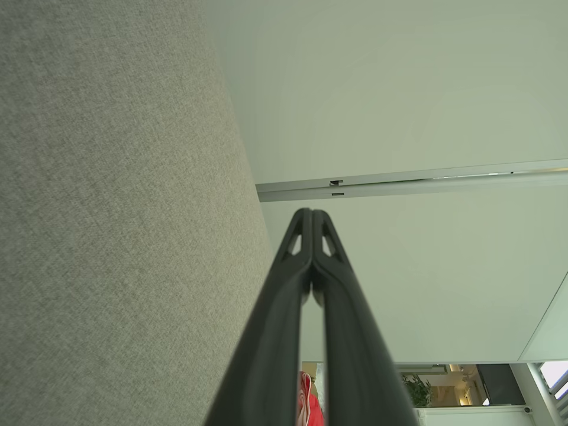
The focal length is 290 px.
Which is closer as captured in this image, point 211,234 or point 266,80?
point 211,234

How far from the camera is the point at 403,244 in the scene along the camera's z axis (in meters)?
0.861

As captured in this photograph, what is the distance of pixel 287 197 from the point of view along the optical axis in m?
0.807

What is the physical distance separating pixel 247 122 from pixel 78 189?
56.5 centimetres

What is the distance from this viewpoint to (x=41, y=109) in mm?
135

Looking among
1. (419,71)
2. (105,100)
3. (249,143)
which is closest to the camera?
(105,100)

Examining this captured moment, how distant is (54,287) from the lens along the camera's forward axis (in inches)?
5.51

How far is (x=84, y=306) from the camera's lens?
0.154 m

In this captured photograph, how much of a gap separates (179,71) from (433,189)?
695 millimetres

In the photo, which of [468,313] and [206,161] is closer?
[206,161]

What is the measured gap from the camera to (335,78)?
23.88 inches

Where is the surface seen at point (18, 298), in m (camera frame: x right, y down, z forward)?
(-0.113, 0.036, 0.125)

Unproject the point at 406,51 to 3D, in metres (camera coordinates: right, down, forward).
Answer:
(0.253, -0.336, 0.573)

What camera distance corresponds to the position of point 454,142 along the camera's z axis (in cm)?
66.6

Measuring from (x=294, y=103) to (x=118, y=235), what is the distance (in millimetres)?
557

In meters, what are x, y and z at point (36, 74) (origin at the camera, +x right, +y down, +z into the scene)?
(-0.115, -0.064, 0.133)

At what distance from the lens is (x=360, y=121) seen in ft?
2.193

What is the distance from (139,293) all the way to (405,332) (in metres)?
1.149

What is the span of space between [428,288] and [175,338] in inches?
36.97

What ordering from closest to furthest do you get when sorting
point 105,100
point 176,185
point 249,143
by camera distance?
point 105,100, point 176,185, point 249,143

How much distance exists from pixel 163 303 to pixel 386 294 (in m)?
0.922

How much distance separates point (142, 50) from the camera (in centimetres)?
20.5

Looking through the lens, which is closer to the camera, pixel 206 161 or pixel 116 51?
pixel 116 51
